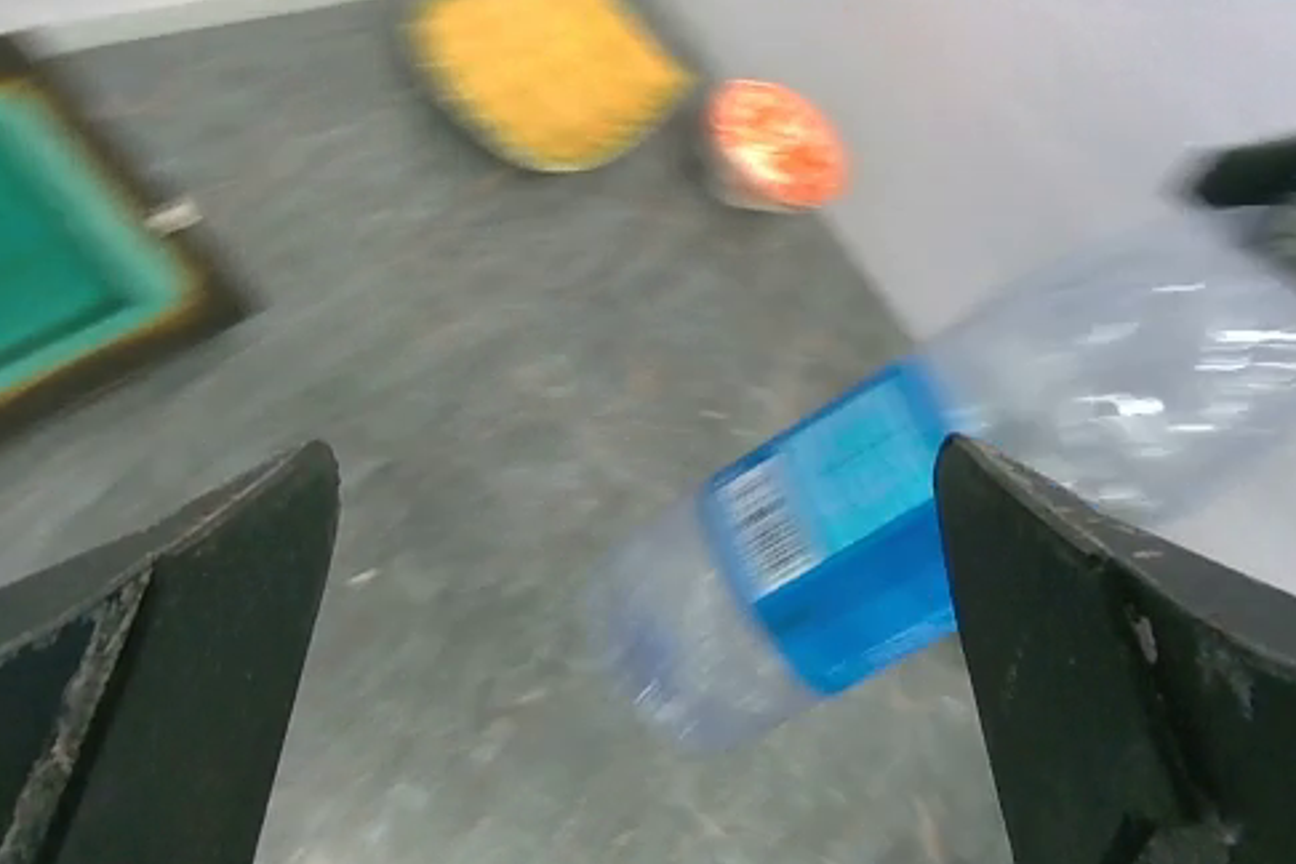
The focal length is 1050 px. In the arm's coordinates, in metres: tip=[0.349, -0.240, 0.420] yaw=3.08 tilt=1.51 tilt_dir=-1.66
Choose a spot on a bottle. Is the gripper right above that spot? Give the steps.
Bottle: pixel (1137, 372)
Spot straight below the gripper: (198, 848)
Gap right in the picture: about 0.128 m
Gap up in the picture: about 0.053 m
Picture right, in the arm's axes = (cos(yaw), sin(yaw)) = (cos(3.08), sin(3.08)) = (-0.998, 0.062)
Picture up, in the arm's axes = (-sin(yaw), cos(yaw)) = (-0.062, -0.998)
Move = gap right * picture right + gap up * picture up = 0.128 * (-0.998, 0.062) + 0.053 * (-0.062, -0.998) = (-0.131, -0.045) m
New position = tip + move = (0.349, -0.240) + (-0.131, -0.045) = (0.218, -0.285) m
Length of the move = sqrt((-0.131)^2 + (-0.045)^2) = 0.139 m
Lined up (within 0.02 m)? 0.139 >= 0.02, so no
